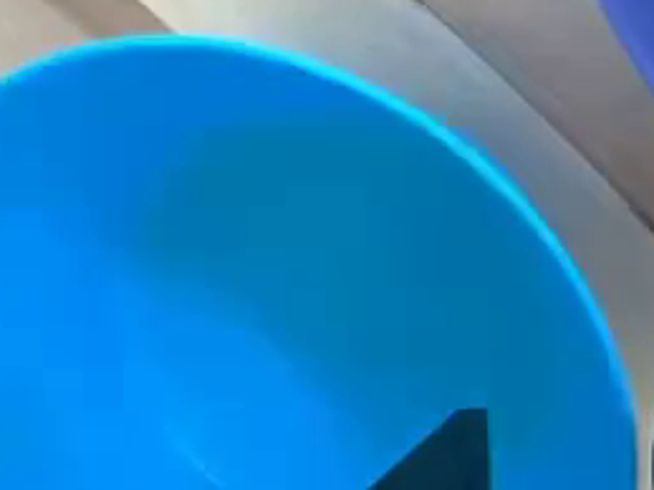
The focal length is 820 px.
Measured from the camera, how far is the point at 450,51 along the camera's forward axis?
144 mm

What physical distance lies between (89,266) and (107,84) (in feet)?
0.150

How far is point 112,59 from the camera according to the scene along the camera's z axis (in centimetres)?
11.9

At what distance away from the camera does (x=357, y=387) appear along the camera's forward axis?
162mm

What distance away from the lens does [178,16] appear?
16.6cm

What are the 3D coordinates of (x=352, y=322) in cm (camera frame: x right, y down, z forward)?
(0.5, 1.5, 15.7)

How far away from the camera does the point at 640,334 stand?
14.4 cm

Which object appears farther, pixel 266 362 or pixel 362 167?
pixel 266 362

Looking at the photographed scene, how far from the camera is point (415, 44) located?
0.482 ft

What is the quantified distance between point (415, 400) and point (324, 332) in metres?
0.022

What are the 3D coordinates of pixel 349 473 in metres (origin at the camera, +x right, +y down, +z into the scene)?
(0.005, 0.047, 0.167)

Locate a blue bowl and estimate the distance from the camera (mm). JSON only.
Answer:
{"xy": [225, 337], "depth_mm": 168}

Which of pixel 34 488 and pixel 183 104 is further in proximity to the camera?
pixel 34 488

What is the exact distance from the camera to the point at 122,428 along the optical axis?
17.1cm

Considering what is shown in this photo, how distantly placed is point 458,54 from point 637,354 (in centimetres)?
6.4

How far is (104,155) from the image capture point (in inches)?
5.57

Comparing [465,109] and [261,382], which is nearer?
[465,109]

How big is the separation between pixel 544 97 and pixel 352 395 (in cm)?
6.9
